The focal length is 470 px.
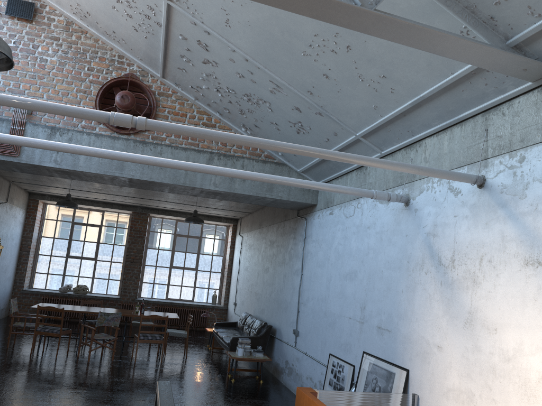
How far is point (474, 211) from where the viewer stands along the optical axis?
4.35 meters

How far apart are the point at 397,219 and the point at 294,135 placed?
234 centimetres

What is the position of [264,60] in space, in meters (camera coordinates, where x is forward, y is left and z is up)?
(5.78, 0.08, 1.76)

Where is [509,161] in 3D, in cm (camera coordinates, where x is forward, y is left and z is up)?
(399, -203, 35)

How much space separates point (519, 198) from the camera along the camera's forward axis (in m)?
3.82

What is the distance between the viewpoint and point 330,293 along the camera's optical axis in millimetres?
7442

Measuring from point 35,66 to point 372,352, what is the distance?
22.6 ft

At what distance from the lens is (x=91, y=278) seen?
1597cm

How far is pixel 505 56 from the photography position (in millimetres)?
3452

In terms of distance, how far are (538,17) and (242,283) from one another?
474 inches

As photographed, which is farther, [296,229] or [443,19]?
[296,229]

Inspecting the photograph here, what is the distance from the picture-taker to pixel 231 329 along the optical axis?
12.0 meters

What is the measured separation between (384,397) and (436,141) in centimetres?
275

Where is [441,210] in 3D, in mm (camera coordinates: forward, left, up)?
(4854, -1760, -79)

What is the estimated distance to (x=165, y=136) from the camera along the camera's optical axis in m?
8.18

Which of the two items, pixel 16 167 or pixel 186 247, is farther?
pixel 186 247

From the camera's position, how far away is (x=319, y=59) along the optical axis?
5126 millimetres

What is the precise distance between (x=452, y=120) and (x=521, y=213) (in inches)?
53.5

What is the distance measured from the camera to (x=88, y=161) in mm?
7700

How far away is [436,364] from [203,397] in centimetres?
436

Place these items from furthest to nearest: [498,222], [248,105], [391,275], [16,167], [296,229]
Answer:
[296,229] > [16,167] > [248,105] > [391,275] > [498,222]

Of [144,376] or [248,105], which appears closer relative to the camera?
[248,105]

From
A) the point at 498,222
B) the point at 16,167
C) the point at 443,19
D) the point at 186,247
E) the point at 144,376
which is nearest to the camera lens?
the point at 443,19
